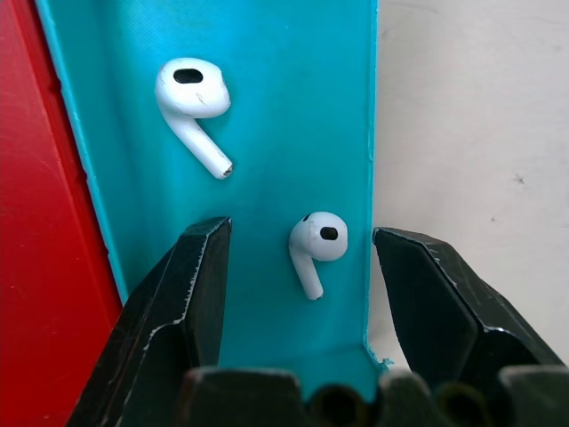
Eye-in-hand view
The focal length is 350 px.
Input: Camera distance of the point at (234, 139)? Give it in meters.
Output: About 0.096 meters.
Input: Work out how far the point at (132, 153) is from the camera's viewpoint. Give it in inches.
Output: About 3.5 inches.
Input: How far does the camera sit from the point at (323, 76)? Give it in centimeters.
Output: About 9.5 centimeters.
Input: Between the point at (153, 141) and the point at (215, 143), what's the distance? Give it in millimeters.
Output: About 16 millimeters.
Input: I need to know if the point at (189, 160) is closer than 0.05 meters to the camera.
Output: No.
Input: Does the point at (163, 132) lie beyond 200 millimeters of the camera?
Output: No.
